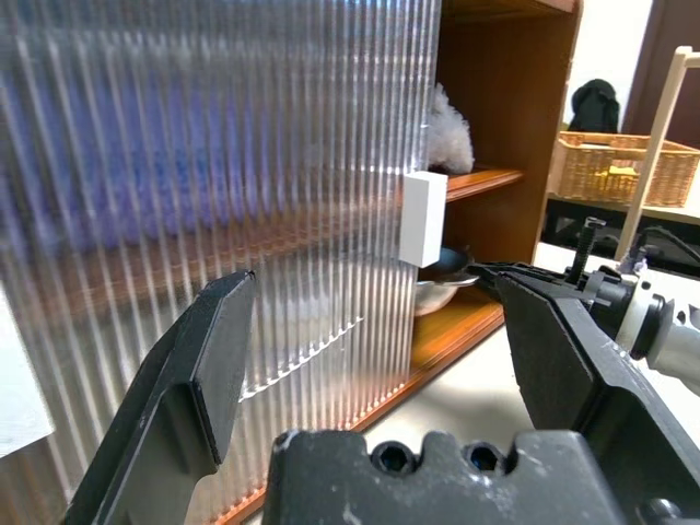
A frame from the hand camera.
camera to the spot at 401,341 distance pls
332 millimetres

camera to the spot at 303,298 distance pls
240 millimetres

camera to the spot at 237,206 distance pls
190 millimetres

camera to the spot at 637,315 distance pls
298 millimetres

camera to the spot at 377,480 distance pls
57 millimetres

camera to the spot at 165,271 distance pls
170 millimetres

